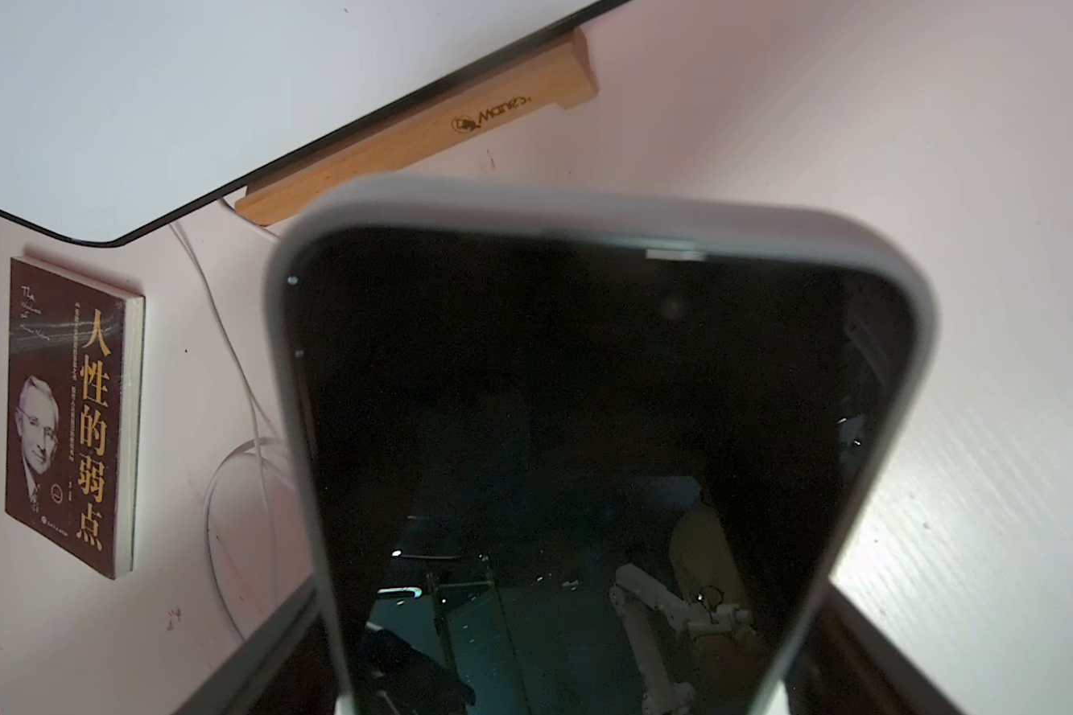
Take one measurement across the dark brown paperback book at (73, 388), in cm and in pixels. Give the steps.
Real span ≈ 21.4 cm
Edges: (69, 553), (77, 274)
Span in the image = √((77 - 69)² + (553 - 274)²) = 279 px
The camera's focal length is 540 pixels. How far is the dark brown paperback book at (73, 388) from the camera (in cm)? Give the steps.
Depth = focal length · real span / span in the image = 540 · 21.4 / 279 = 41.4 cm
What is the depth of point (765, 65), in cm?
23.6
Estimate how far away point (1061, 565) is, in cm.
21.2
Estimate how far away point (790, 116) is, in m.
0.234
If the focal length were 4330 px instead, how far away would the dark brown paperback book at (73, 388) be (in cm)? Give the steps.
Depth = focal length · real span / span in the image = 4330 · 21.4 / 279 = 332.1 cm
